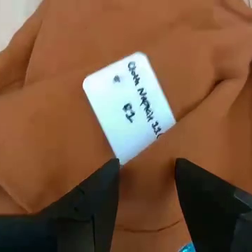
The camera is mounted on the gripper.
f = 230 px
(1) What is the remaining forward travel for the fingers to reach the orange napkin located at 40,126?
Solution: 1.3 cm
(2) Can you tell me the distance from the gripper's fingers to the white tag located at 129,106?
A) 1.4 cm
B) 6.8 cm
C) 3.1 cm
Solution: C
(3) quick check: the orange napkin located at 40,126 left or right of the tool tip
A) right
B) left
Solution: B
